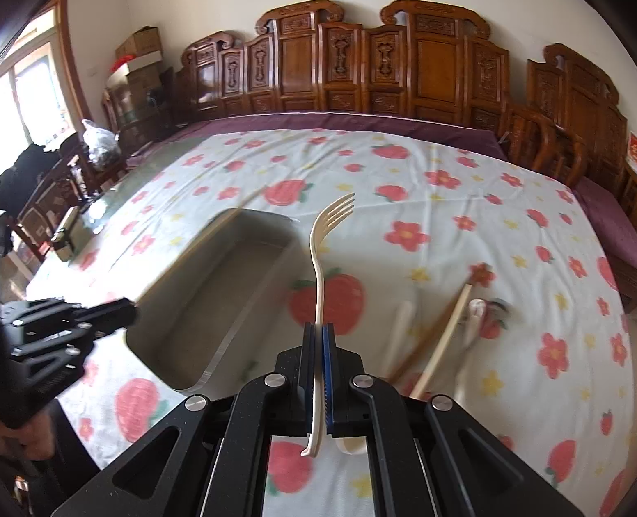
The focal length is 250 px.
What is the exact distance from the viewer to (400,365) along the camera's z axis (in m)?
0.186

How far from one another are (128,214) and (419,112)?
3.894ft

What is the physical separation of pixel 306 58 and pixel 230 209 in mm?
1211

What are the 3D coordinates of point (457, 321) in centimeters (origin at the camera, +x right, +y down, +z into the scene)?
(13.5, 6.0, 21.4)

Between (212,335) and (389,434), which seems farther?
(212,335)

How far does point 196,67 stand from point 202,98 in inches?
10.54

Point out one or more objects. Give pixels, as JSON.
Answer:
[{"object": "fork", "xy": [319, 293]}]

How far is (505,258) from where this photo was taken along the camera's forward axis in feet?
0.879

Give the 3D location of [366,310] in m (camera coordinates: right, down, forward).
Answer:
(0.048, 0.052, 0.248)

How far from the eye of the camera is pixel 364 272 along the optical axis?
281 millimetres

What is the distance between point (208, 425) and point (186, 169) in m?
0.662

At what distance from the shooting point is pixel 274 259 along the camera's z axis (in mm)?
306

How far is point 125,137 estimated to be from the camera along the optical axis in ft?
3.896

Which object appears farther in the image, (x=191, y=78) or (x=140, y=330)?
(x=191, y=78)

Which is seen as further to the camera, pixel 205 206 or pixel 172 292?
pixel 205 206

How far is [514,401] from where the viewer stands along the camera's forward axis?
155mm

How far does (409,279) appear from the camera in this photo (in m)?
0.267

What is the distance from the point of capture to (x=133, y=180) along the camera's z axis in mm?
626
